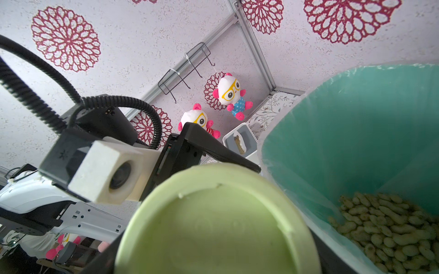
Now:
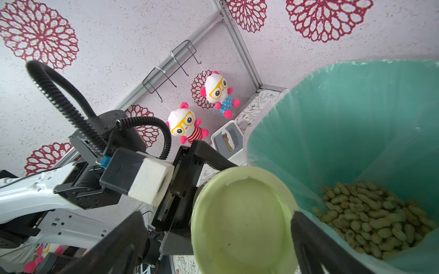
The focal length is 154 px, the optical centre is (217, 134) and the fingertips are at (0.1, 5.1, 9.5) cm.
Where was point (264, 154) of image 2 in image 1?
[279, 159]
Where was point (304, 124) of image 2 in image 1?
[322, 129]
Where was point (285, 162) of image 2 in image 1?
[300, 169]
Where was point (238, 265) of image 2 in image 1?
out of view
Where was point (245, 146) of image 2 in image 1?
[259, 150]
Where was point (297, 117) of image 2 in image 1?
[315, 123]
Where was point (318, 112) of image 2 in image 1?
[338, 118]
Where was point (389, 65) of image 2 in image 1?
[421, 70]
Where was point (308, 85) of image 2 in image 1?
[327, 90]
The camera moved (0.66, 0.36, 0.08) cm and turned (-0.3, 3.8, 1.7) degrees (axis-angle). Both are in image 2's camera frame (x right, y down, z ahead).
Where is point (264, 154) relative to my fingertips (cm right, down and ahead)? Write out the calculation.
In image 1: (279, 159)
Lens distortion: small
Without the rotation = (279, 159) rotated by (0.3, -3.8, -1.7) degrees = (268, 156)
Parallax in x = 268 - 264 = 4 px, too small to triangulate
Depth by eye ≈ 25.4 cm
Right of the camera ≈ 7.8 cm
Down from the camera ≈ 3.1 cm
From the fingertips = (right, down, depth) - fingertips = (7.8, 3.1, 25.4) - (0.1, 5.1, 9.5) = (7.7, -2.0, 15.9) cm
If I closed now, would that point be between the fingertips? no
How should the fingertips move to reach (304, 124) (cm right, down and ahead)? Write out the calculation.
In image 1: (322, 129)
Lens distortion: small
Without the rotation = (322, 129) rotated by (0.3, -3.8, -1.7) degrees = (307, 126)
Parallax in x = 307 - 304 = 3 px, too small to triangulate
Depth by eye ≈ 28.0 cm
Right of the camera = (x - centre x) * depth / focal length = (304 - 217) * 28.0 / 154 = 15.8 cm
Down from the camera = (y - centre y) * depth / focal length = (124 - 134) * 28.0 / 154 = -1.8 cm
From the fingertips = (right, down, depth) - fingertips = (15.8, -1.8, 28.0) - (0.1, 5.1, 9.5) = (15.7, -6.9, 18.5) cm
If I closed now, would that point be between the fingertips? no
